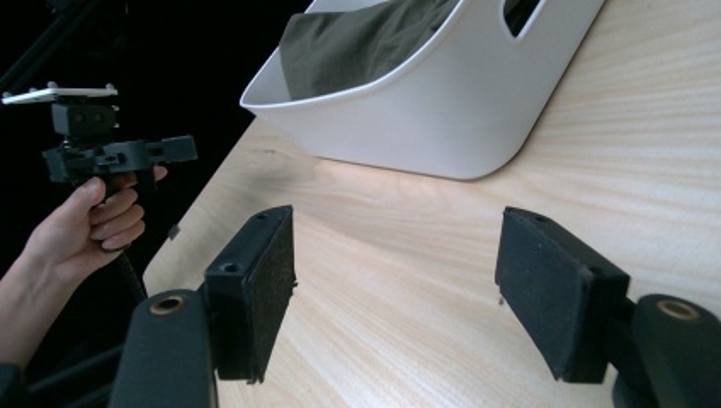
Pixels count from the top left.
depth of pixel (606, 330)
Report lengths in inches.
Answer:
3 inches
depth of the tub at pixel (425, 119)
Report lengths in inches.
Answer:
7 inches
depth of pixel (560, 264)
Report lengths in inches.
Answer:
3 inches
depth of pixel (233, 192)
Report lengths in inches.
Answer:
21 inches
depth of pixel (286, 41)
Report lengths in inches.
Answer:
15 inches
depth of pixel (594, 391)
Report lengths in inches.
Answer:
5 inches
